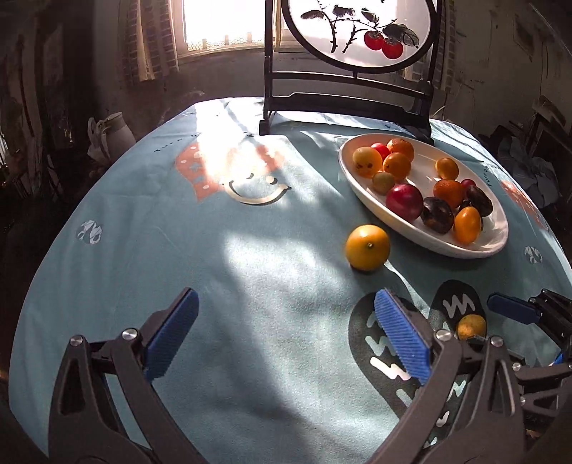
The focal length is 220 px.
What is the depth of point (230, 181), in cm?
25.5
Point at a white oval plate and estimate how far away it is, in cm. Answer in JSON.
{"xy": [428, 239], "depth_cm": 15.7}
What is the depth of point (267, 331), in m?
0.140
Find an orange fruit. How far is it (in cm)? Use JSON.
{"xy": [368, 242], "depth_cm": 15.6}
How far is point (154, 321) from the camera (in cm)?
7.5
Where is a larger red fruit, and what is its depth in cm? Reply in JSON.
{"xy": [404, 198], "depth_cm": 19.0}
